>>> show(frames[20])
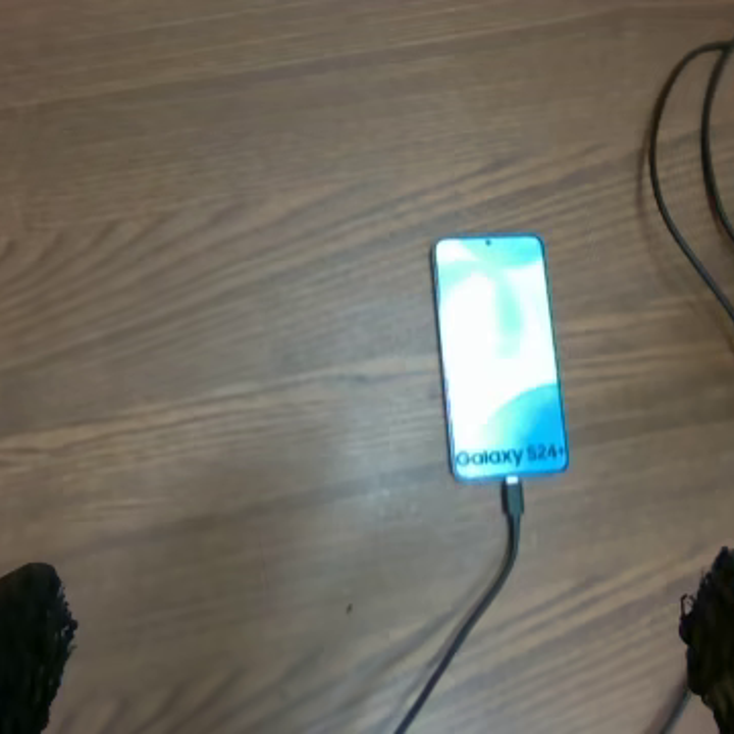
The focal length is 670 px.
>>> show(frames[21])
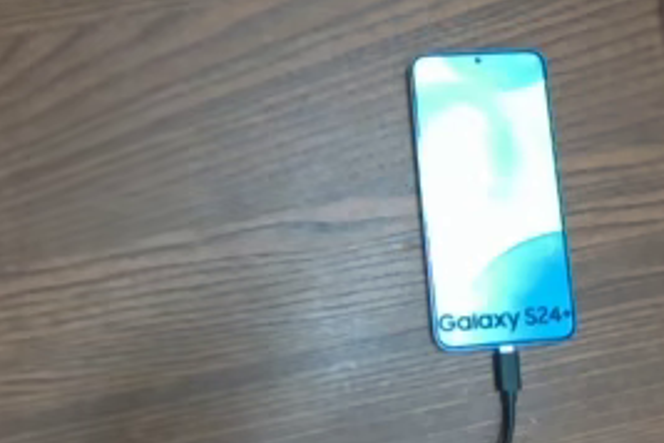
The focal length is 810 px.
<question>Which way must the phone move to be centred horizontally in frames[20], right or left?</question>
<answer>Left.</answer>
